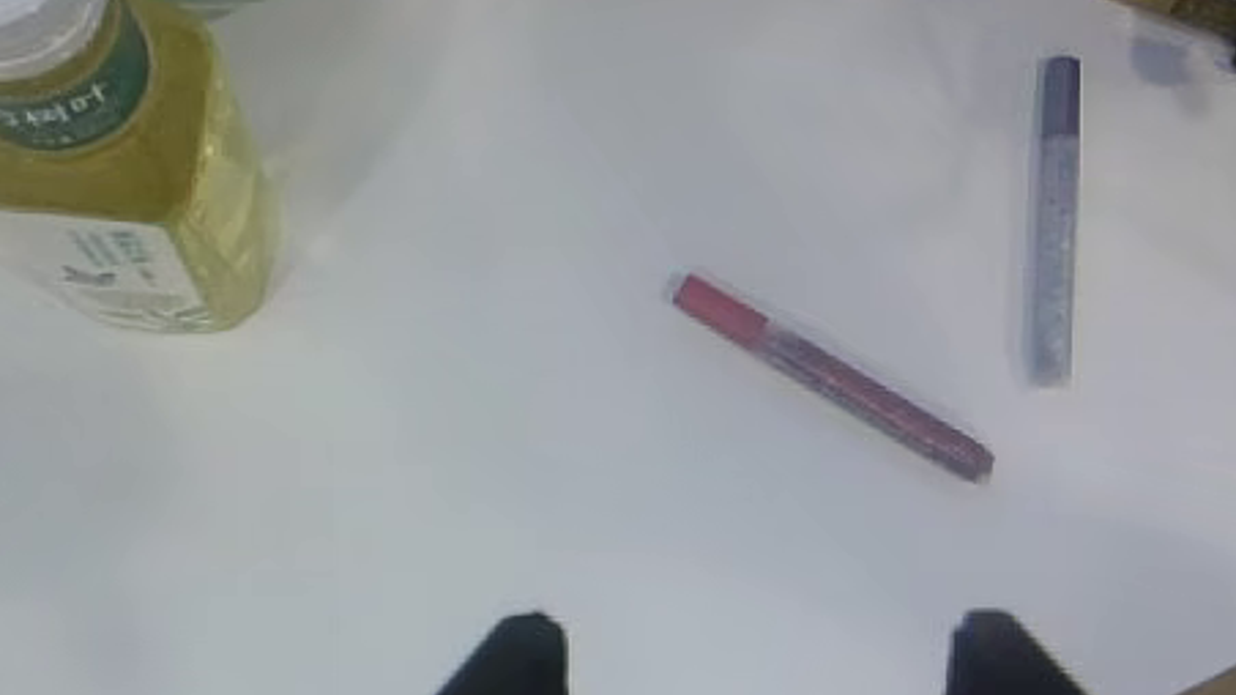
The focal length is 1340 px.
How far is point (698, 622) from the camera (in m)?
0.459
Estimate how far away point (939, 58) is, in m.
0.524
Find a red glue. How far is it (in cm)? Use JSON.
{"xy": [829, 378], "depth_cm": 47.8}
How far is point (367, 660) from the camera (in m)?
0.435
